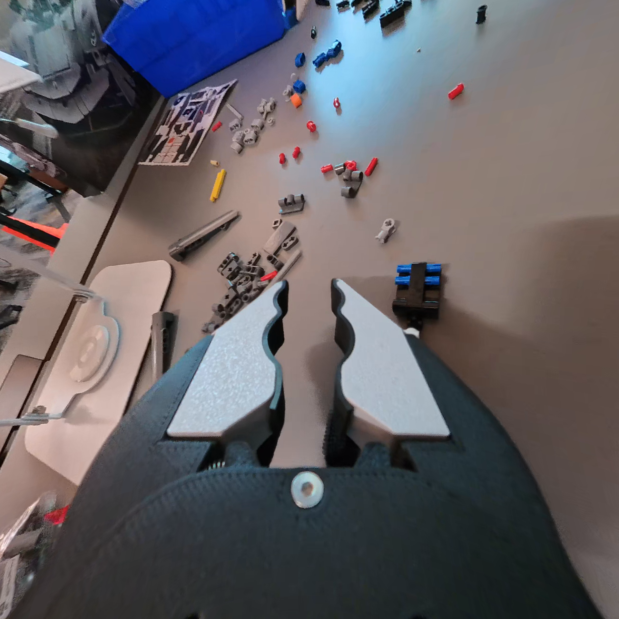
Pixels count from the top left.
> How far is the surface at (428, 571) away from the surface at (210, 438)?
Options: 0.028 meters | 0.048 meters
0.048 meters
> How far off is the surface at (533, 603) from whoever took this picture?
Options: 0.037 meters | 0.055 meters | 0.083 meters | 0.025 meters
0.037 meters
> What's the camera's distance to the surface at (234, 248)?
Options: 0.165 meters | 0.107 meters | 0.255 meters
0.255 meters
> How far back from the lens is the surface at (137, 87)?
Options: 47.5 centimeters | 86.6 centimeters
47.5 centimeters
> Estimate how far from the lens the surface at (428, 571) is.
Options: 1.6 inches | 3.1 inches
1.6 inches
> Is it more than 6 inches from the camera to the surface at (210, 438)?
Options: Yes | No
No
